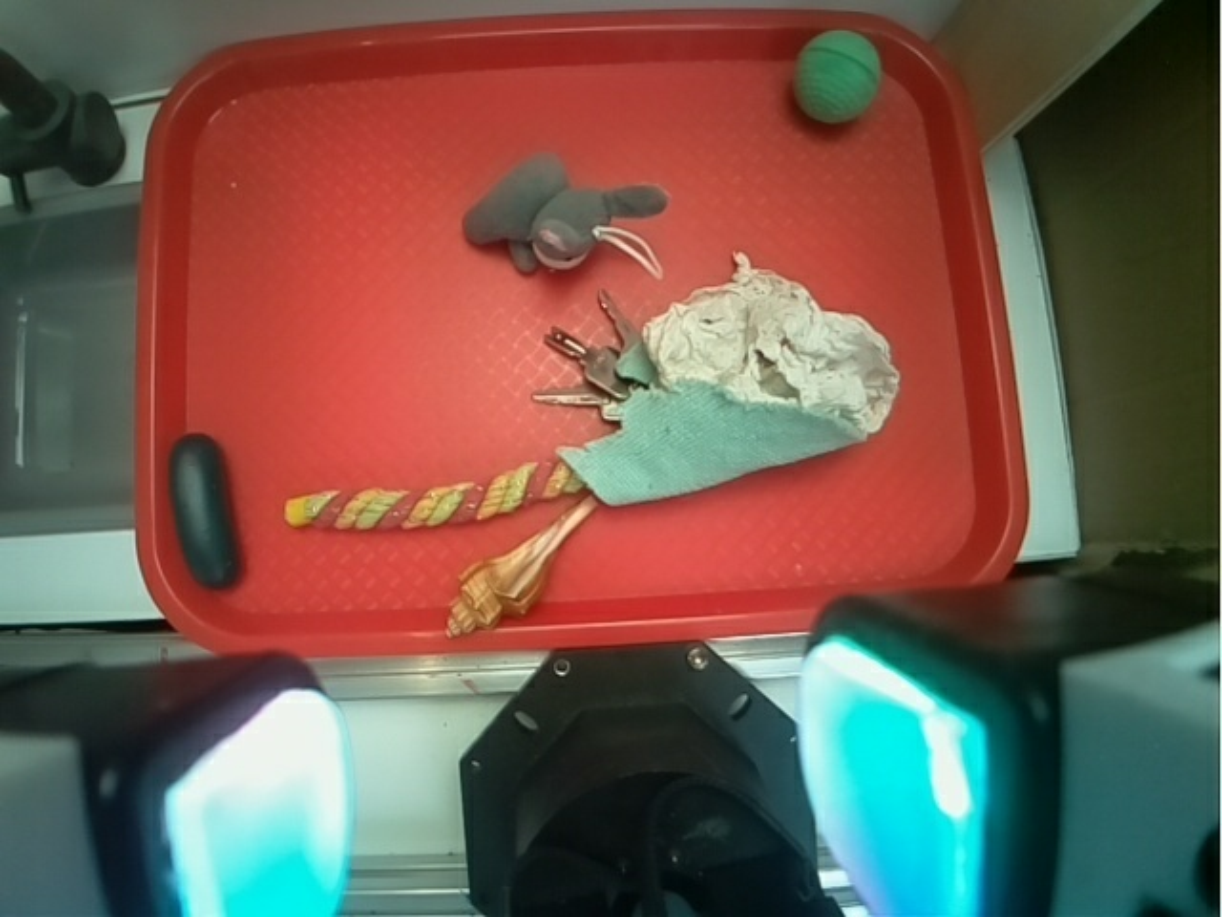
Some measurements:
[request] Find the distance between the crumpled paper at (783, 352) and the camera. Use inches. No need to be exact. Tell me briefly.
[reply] Measured from the camera, the crumpled paper at (783, 352) is 11 inches away.
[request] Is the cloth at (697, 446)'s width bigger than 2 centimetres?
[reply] yes
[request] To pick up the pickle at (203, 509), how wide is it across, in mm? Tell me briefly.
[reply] The true width of the pickle at (203, 509) is 25 millimetres.
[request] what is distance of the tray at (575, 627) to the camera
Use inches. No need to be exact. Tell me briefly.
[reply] In this image, the depth of the tray at (575, 627) is roughly 11 inches.
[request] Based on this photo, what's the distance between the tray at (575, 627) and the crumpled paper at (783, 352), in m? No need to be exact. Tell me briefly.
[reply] From the tray at (575, 627) to the crumpled paper at (783, 352) it is 0.16 metres.
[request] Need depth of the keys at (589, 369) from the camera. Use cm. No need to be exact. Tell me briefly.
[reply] The keys at (589, 369) has a depth from the camera of 30 centimetres.
